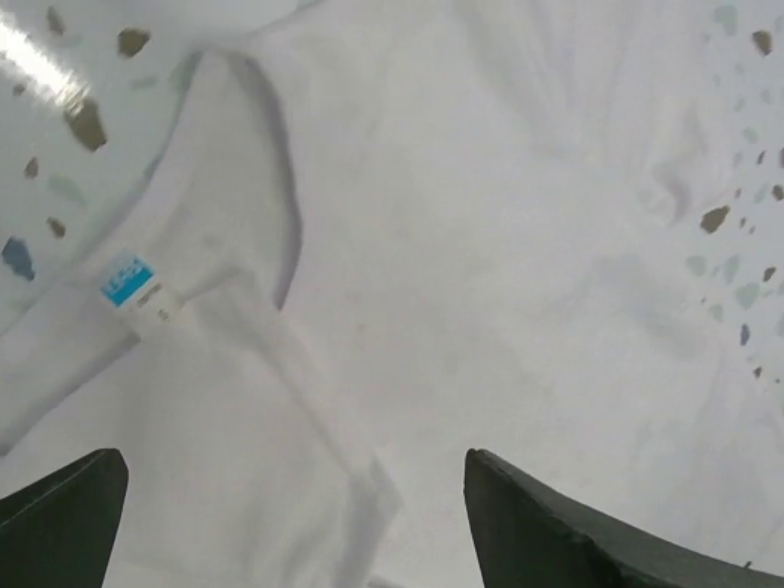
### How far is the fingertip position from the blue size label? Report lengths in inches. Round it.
around 5 inches

